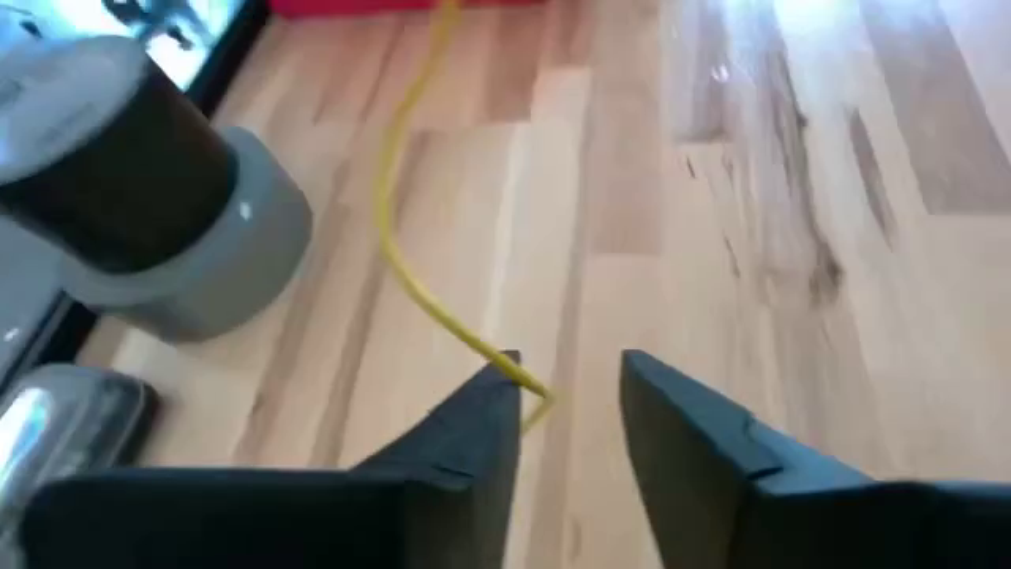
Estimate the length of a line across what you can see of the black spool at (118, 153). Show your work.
True size ~ 12.1 cm
Edges: (118, 38), (118, 272)
Apparent size = 272 - 38 = 234 px
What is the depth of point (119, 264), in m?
0.275
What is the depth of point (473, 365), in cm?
27.0
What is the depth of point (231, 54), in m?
0.458
